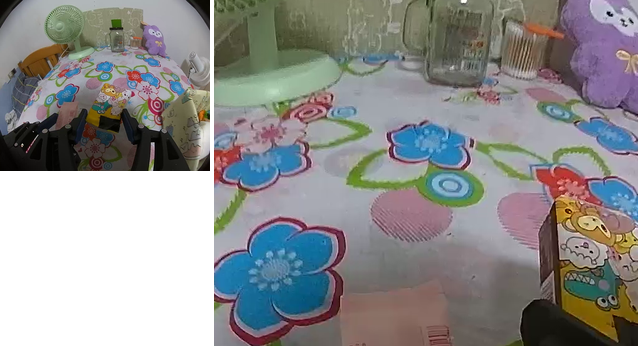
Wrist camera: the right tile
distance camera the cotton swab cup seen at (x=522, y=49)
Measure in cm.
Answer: 51.4 cm
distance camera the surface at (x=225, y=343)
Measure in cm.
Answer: 15.8 cm
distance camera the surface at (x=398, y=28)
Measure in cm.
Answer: 56.1 cm
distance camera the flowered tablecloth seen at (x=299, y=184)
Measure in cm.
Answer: 27.4 cm
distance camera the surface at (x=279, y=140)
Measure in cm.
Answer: 33.0 cm
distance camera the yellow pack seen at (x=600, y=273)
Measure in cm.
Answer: 12.7 cm
